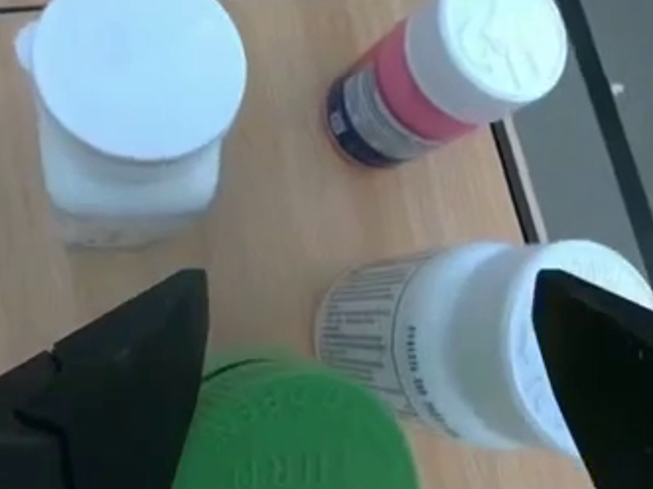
Input: With the camera looking straight north, which compass direction, west or east, leads from the labelled white bottle seen at 484,348 toward the squarish white bottle seen at 131,101?
Output: west
Input: To slide the squarish white bottle seen at 131,101 horizontally in the image until it touches the green cap seen at 290,446, which way does the squarish white bottle seen at 131,101 move, left or right?
Output: right
Input: If this picture were projected onto a screen, which side would the pink bottle seen at 452,60 be on for the audience in front: right or left?
Output: right
Input: If the labelled white bottle seen at 484,348 were pushed sideways toward the image's middle, would it go left or right?
Output: left
